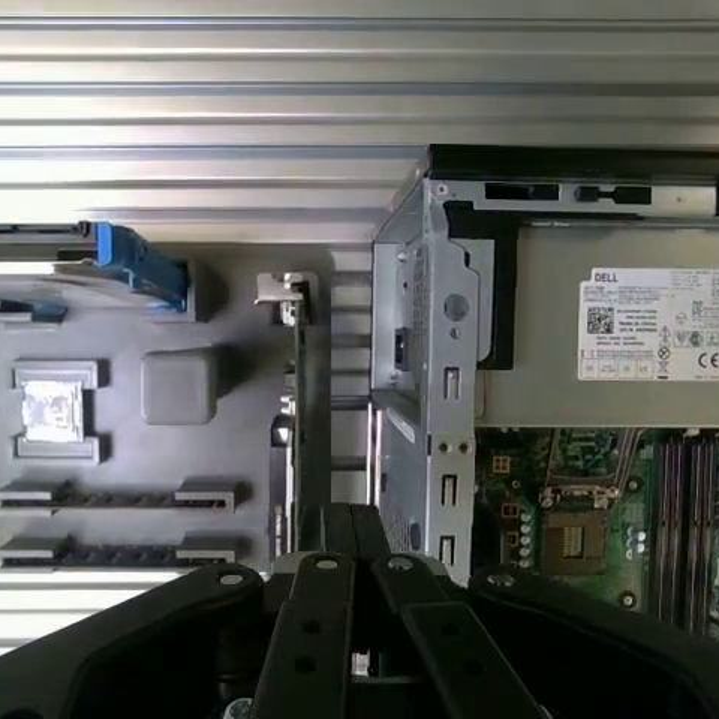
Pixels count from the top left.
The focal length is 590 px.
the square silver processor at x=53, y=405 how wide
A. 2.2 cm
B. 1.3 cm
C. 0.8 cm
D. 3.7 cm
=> D
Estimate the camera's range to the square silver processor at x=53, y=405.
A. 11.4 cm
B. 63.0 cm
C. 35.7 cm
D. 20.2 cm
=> C
